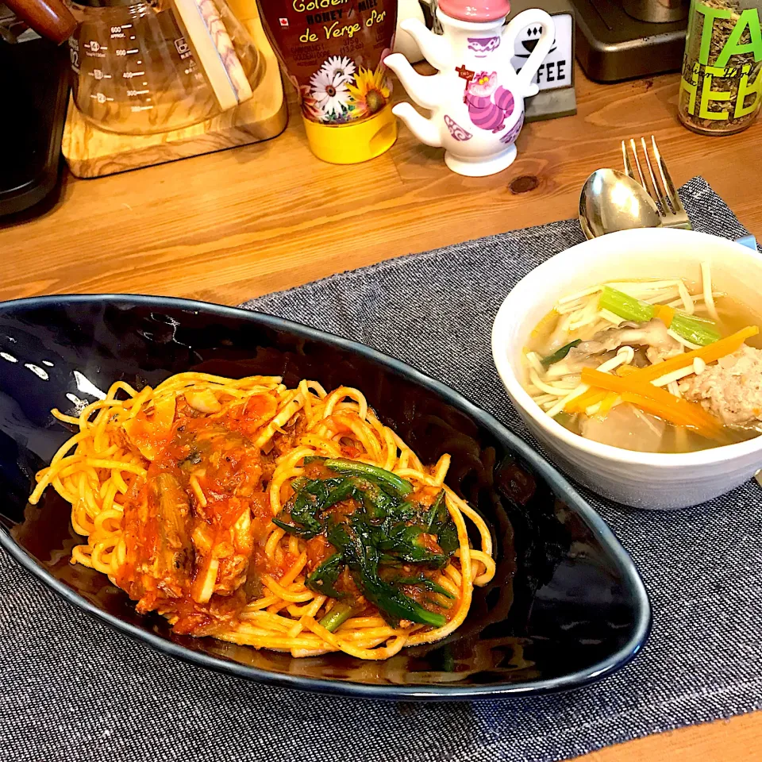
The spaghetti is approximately 0.120 m in width.
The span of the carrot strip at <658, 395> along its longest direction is 0.066 m.
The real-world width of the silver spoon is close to 0.044 m.
